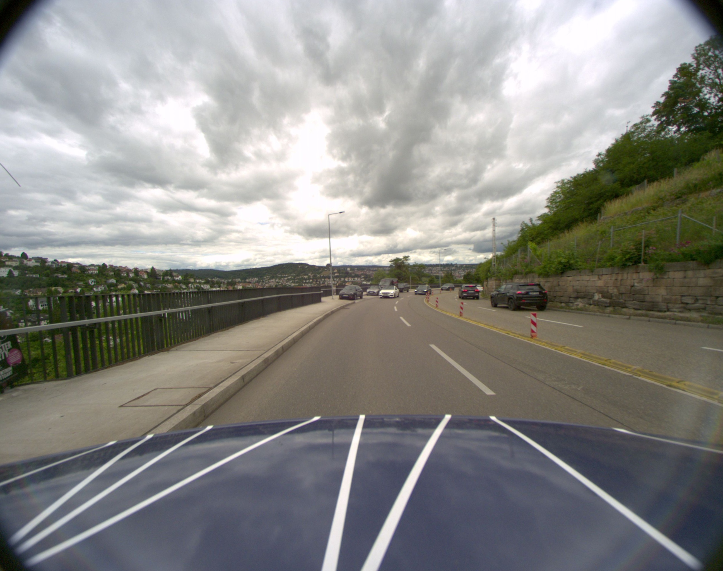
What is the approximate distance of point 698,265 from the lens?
27.2ft

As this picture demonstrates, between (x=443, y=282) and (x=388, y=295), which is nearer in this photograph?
(x=388, y=295)

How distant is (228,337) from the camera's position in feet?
25.7

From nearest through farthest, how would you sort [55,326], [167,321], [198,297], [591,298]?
[55,326] → [167,321] → [198,297] → [591,298]

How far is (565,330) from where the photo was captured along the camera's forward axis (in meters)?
8.81

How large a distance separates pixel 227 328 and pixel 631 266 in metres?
15.8

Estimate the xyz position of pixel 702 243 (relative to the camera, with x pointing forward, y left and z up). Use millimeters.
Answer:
(9504, -12724, 1670)

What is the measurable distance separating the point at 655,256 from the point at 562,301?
475cm

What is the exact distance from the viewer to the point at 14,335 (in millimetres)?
3602

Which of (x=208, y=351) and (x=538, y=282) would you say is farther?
(x=538, y=282)

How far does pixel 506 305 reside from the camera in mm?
15443

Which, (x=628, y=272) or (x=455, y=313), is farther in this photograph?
(x=455, y=313)

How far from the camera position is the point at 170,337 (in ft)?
19.9

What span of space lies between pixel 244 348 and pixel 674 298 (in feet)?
46.7

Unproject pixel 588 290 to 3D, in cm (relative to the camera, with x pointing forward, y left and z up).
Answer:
(1249, -1111, -9)

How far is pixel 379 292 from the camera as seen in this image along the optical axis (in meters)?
35.2

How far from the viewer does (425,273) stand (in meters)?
70.9

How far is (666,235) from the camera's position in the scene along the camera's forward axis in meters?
10.7

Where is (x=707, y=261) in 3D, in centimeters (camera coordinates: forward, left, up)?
(803, -1091, 86)

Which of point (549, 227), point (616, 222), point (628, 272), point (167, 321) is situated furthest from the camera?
point (549, 227)

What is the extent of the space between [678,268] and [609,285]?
8.62 ft

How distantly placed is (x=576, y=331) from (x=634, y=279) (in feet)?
14.9

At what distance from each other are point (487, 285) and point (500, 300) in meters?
15.8
